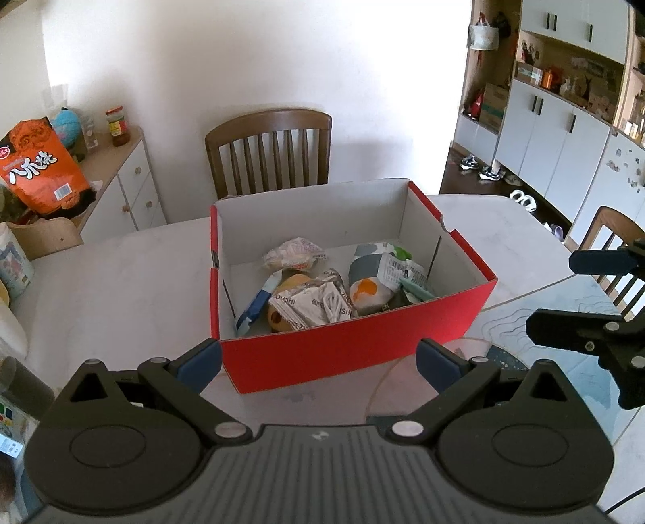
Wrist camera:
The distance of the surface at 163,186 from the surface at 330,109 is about 0.72m.
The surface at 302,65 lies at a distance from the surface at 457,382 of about 1.10m.
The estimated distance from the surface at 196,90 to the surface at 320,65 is 0.44m.
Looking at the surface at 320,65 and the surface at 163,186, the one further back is the surface at 163,186.
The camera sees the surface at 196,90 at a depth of 0.85m.
